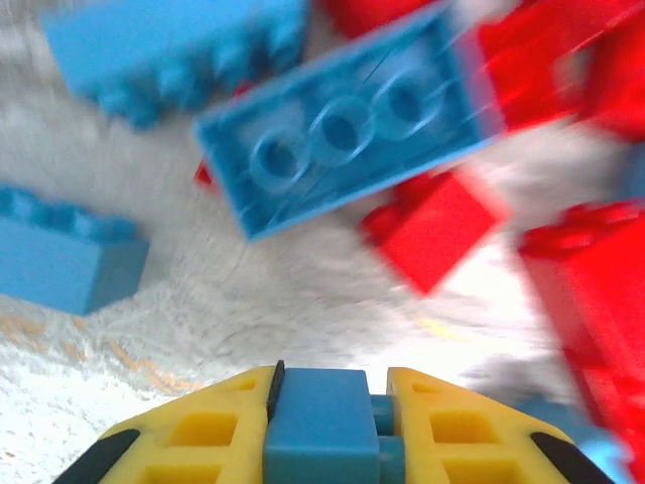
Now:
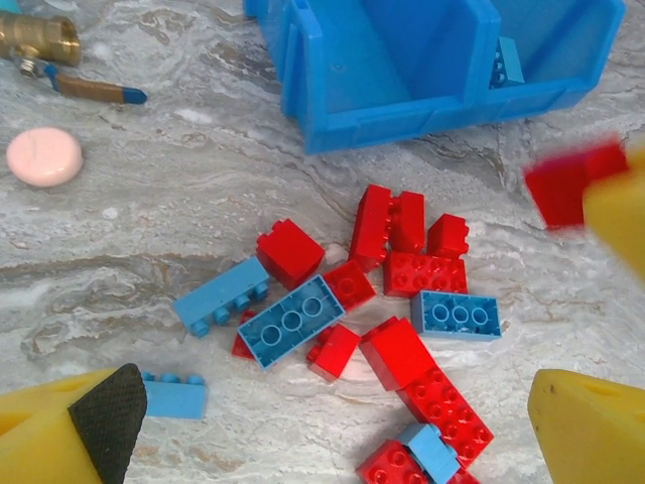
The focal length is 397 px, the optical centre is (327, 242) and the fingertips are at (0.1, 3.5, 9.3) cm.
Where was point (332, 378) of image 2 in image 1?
[410, 285]
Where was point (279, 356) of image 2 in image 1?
[296, 215]
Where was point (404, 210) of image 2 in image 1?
out of view
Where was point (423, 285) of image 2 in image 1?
out of view
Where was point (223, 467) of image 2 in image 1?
[160, 386]
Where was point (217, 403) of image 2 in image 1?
[163, 272]
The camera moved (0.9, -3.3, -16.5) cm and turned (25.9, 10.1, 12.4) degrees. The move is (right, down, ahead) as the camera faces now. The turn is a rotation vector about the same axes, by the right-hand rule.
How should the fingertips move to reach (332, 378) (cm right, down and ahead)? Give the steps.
In image 1: (410, 285)
Lens distortion: small
Corrected for the turn = (410, 285) rotated by (-25.9, -10.1, -12.4) degrees = (375, 471)
Disparity in y = 471 - 378 = 93 px
Pixels from centre = 471 - 242 = 229 px
Depth = (focal length * move down - pixels from centre * move ahead) / disparity = (397 * (-3.3) - 229 * (-16.5)) / 93 = (-1310.1 - (-3778.5)) / 93 = 2468.4 / 93 = 26.5 cm
Right of the camera = (x - centre x) * depth / focal length = (332 - 327) * 26.5 / 397 = 0.3 cm
Down from the camera = (y - centre y) * depth / focal length = (378 - 242) * 26.5 / 397 = 9.1 cm
From the fingertips = (right, down, depth) - fingertips = (0.3, 9.1, 26.5) - (0.1, 3.5, 9.3) = (0.2, 5.6, 17.2) cm
Between the fingers? no
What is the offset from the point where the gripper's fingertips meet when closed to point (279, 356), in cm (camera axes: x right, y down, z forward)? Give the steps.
In image 1: (296, 215)
Lens distortion: small
Corrected for the turn = (296, 215) rotated by (-25.9, -10.1, -12.4) degrees = (233, 421)
Disparity in y = 421 - 356 = 65 px
Pixels from centre = 421 - 242 = 179 px
Depth = (focal length * move down - pixels from centre * move ahead) / disparity = (397 * (-3.3) - 179 * (-16.5)) / 65 = (-1310.1 - (-2953.5)) / 65 = 1643.4 / 65 = 25.3 cm
Right of the camera = (x - centre x) * depth / focal length = (279 - 327) * 25.3 / 397 = -3.1 cm
Down from the camera = (y - centre y) * depth / focal length = (356 - 242) * 25.3 / 397 = 7.3 cm
From the fingertips = (right, down, depth) - fingertips = (-3.1, 7.3, 25.3) - (0.1, 3.5, 9.3) = (-3.2, 3.8, 16.0) cm
Between the fingers? no
